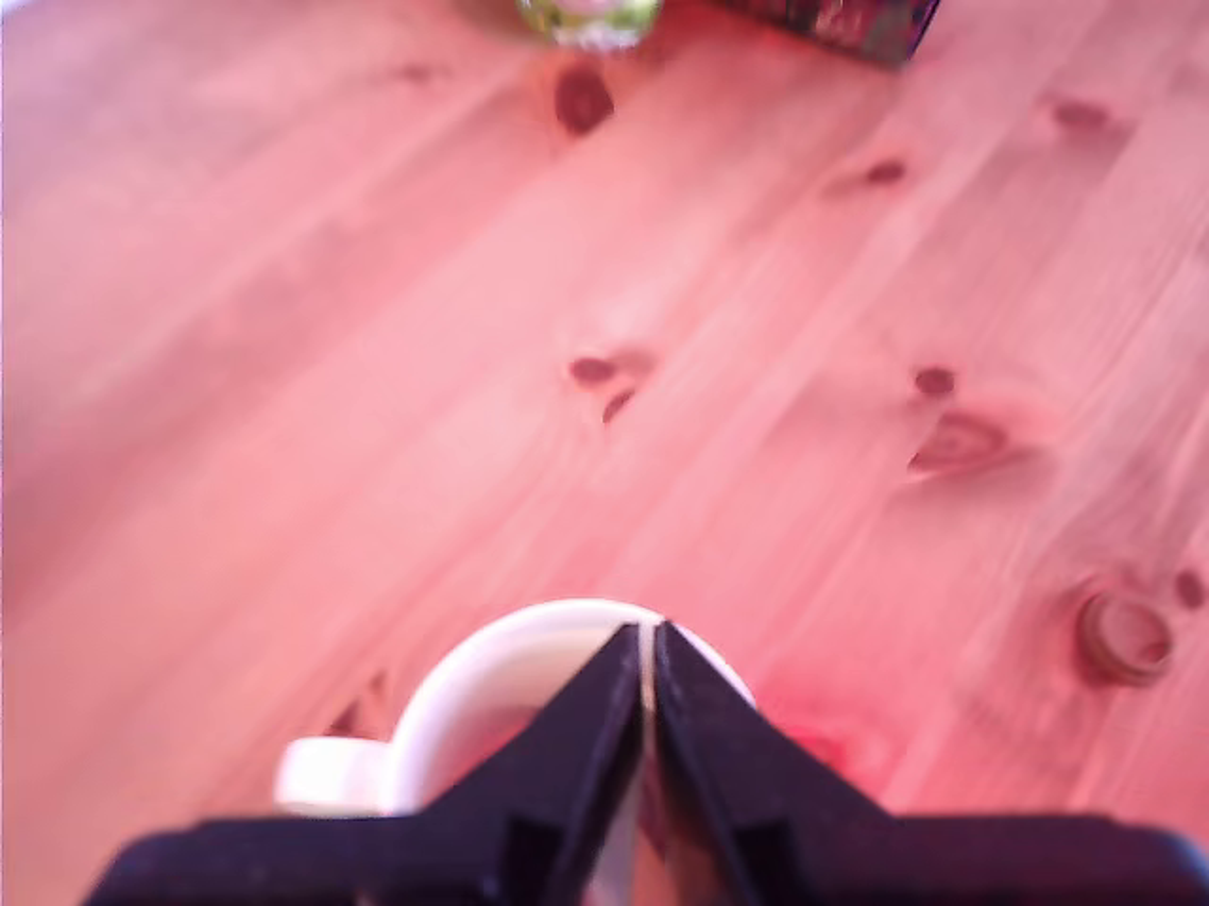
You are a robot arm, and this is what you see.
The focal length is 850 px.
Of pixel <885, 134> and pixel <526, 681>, pixel <526, 681> is higher.
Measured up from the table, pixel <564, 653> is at 0.072 meters.
